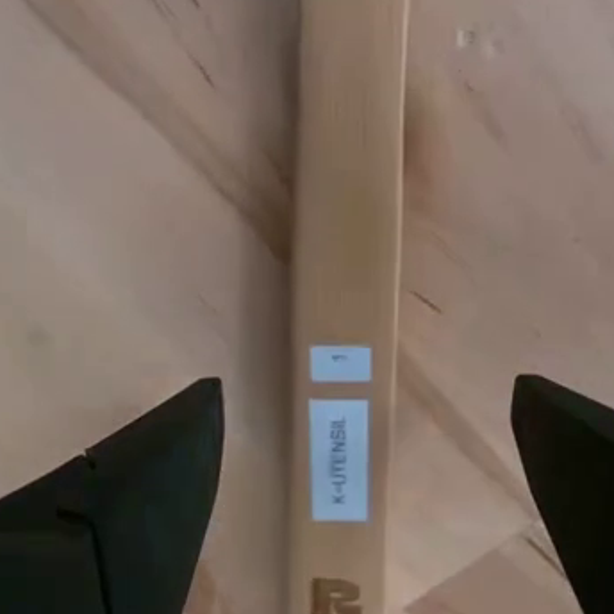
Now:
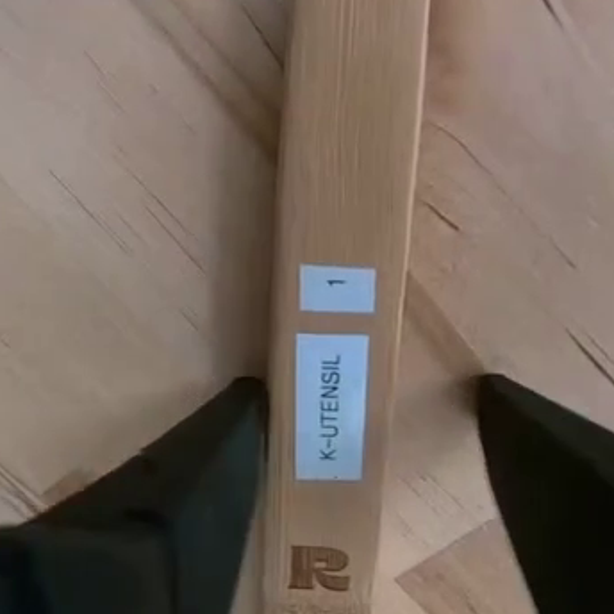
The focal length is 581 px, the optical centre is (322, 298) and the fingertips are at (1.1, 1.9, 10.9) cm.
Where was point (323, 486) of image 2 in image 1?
[336, 526]
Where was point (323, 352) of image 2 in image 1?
[332, 414]
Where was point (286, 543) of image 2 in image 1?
[307, 577]
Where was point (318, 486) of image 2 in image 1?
[331, 526]
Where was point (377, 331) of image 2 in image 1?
[375, 396]
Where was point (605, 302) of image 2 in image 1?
[565, 365]
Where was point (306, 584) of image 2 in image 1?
[324, 613]
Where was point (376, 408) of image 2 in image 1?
[377, 459]
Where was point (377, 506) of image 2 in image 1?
[382, 543]
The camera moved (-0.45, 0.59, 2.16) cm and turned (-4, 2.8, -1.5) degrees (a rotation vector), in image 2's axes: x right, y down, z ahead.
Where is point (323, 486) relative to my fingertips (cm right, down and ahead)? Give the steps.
Match in image 1: (336, 526)
Lens distortion: small
With the camera's turn undone = (336, 526) rotated by (4, -2.8, 1.5) degrees = (302, 480)
Disparity in x = 302 - 323 = -21 px
Pixels from centre = 302 - 322 = -20 px
Depth = (focal length × move right - pixels from centre × move ahead) / disparity = (581 × (-0.45) - (-20) × 2.16) / (-21) = (-261.45 - (-43.2)) / (-21) = -218.25 / (-21) = 10.4 cm
Right of the camera = (x - centre x) × depth / focal length = (323 - 322) × 10.4 / 581 = 0.0 cm
Down from the camera = (y - centre y) × depth / focal length = (486 - 298) × 10.4 / 581 = 3.4 cm
Offset = (right, down, depth) - fingertips = (0.0, 3.4, 10.4) - (1.1, 1.9, 10.9) = (-1.1, 1.5, -0.5) cm
Would the fingertips close on that exact spot? maybe
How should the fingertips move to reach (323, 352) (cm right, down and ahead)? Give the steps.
Match in image 1: (332, 414)
Lens distortion: small
With the camera's turn undone = (332, 414) rotated by (4, -2.8, 1.5) degrees = (301, 372)
Disparity in x = 301 - 323 = -22 px
Pixels from centre = 301 - 322 = -21 px
Depth = (focal length × move right - pixels from centre × move ahead) / disparity = (581 × (-0.45) - (-21) × 2.16) / (-22) = (-261.45 - (-45.36)) / (-22) = -216.09 / (-22) = 9.8 cm
Right of the camera = (x - centre x) × depth / focal length = (323 - 322) × 9.8 / 581 = 0.0 cm
Down from the camera = (y - centre y) × depth / focal length = (352 - 298) × 9.8 / 581 = 0.9 cm
Offset = (right, down, depth) - fingertips = (0.0, 0.9, 9.8) - (1.1, 1.9, 10.9) = (-1.1, -1.0, -1.1) cm
Would the fingertips close on that exact spot? maybe
